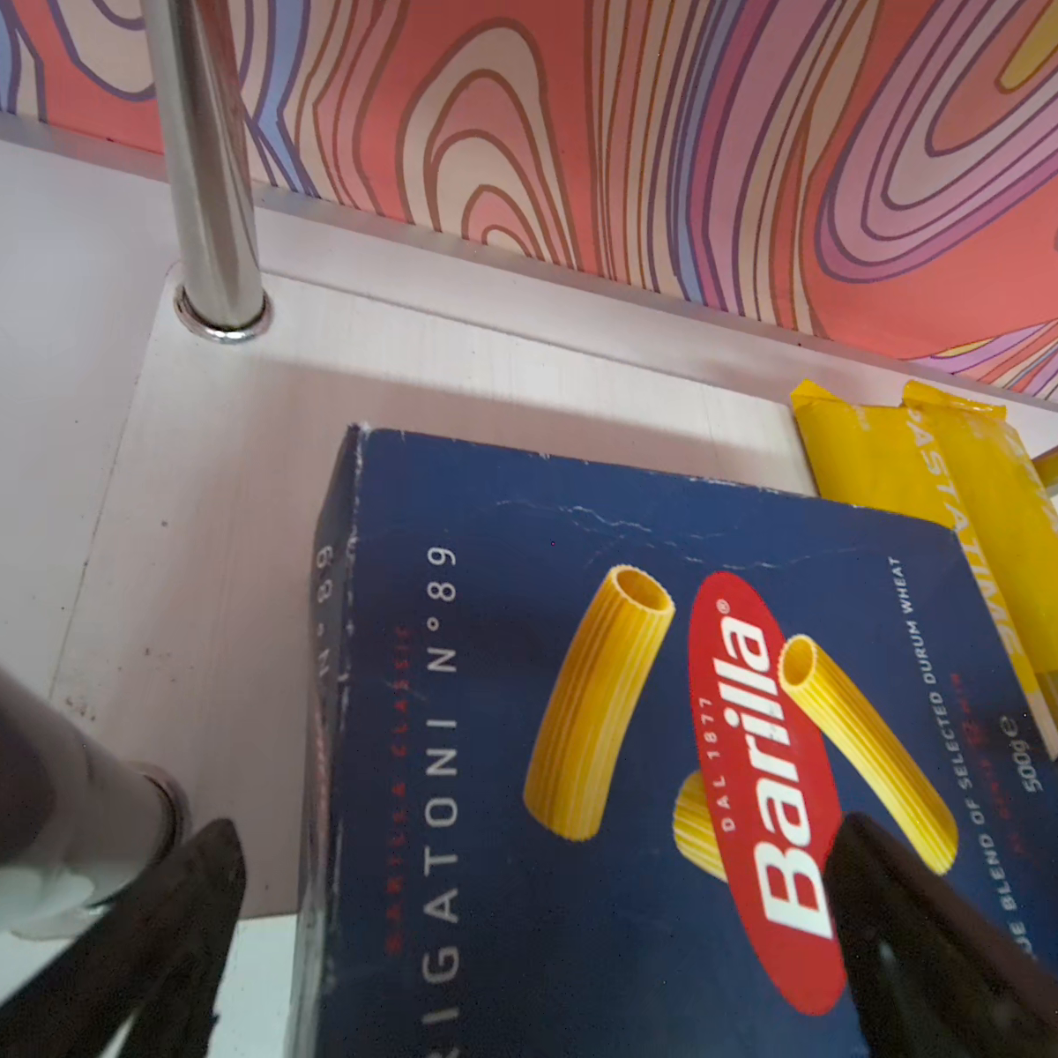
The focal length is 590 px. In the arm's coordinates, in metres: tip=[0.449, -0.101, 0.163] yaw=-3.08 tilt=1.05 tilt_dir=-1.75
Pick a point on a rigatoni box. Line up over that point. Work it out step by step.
Rigatoni box: at (635, 670)
Spot straight below the gripper: (491, 865)
Offset right in the image ≈ 0.033 m
Offset up in the image ≈ 0.037 m
Image right, in the arm's axes = (cos(yaw), sin(yaw)) = (cos(-3.08), sin(-3.08)) = (-0.998, -0.062)
Image up, in the arm's axes = (-sin(yaw), cos(yaw)) = (0.062, -0.998)
Move = offset right × image right + offset up × image up = 0.033 × (-0.998, -0.062) + 0.037 × (0.062, -0.998) = (-0.031, -0.039) m
Target = tip + move = (0.449, -0.101) + (-0.031, -0.039) = (0.418, -0.140) m
Distance to move = √((-0.031)² + (-0.039)²) = 0.050 m
Lined up before moving (within 0.02 m)? 0.050 ≥ 0.02, so no
